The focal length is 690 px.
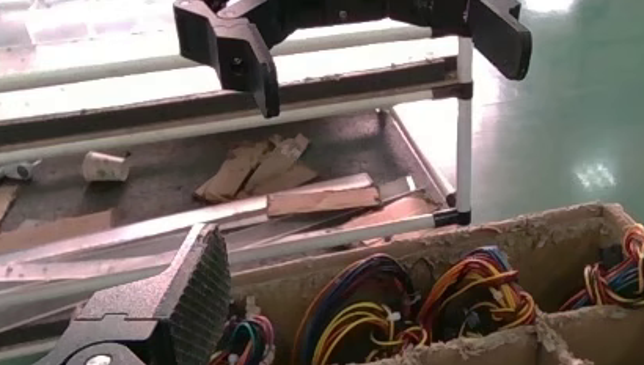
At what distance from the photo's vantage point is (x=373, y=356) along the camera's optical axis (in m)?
0.472

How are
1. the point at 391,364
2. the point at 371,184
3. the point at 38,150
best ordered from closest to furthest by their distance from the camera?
the point at 391,364
the point at 38,150
the point at 371,184

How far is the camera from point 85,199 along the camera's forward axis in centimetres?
171.1

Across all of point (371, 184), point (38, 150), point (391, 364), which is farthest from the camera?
point (371, 184)

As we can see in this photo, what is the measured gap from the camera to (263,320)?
0.426 metres

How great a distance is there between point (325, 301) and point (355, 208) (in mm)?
1075

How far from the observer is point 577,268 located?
518mm

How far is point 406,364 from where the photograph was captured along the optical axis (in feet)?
1.374

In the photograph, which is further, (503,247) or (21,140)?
(21,140)

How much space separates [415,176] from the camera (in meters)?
1.656

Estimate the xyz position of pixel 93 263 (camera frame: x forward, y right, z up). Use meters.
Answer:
(1.453, -0.462, -0.167)

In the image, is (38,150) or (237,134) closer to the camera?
(38,150)

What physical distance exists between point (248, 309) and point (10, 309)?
3.566ft

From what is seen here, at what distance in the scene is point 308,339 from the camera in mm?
473

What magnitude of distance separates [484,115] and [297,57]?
1815mm

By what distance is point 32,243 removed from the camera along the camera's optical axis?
61.55 inches

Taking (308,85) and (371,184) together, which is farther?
(371,184)

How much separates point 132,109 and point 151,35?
325mm

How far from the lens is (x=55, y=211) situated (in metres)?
1.674

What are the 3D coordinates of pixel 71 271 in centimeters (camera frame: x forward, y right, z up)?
(142.5, -49.6, -17.9)

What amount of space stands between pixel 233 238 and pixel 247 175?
0.276 m

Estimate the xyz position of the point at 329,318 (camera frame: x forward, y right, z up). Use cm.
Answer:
(48.1, 0.6, -9.6)

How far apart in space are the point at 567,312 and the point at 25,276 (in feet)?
3.997
